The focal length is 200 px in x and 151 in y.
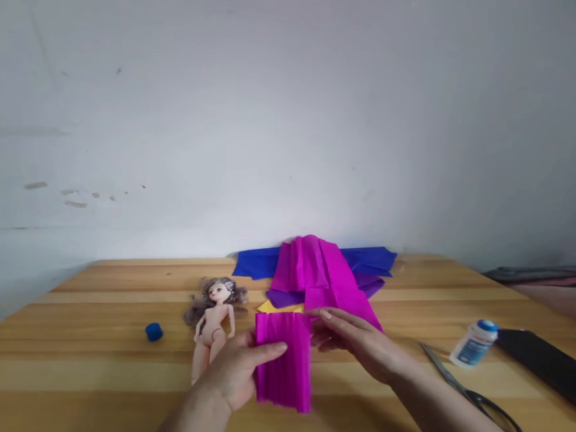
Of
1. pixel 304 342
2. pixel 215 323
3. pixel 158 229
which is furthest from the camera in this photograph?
pixel 158 229

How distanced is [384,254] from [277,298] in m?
0.37

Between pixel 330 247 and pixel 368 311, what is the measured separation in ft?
0.87

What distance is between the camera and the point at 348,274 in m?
0.59

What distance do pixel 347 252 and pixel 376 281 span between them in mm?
125

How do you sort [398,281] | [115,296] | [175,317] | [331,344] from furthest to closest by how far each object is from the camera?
1. [398,281]
2. [115,296]
3. [175,317]
4. [331,344]

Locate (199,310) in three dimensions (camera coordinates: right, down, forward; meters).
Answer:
(-0.196, 0.280, 0.415)

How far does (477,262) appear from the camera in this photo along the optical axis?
3.475 ft

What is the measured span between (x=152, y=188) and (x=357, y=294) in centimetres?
67.3

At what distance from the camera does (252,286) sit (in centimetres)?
53.3

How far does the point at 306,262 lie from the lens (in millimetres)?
594

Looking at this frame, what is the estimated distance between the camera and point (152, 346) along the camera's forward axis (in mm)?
335

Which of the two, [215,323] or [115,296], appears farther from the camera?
[115,296]

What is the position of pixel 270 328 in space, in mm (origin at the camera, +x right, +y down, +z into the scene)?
(-25, 212, 282)

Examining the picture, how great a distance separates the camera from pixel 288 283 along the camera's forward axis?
0.54 metres

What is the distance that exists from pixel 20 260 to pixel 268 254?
948 millimetres

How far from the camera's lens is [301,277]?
21.53 inches

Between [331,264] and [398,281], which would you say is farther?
[398,281]

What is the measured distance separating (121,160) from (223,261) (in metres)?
0.52

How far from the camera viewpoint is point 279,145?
0.64 m

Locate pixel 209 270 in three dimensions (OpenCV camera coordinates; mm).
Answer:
(-248, 228, 605)

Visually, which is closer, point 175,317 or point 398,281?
point 175,317

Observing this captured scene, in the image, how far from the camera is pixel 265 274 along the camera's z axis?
602mm
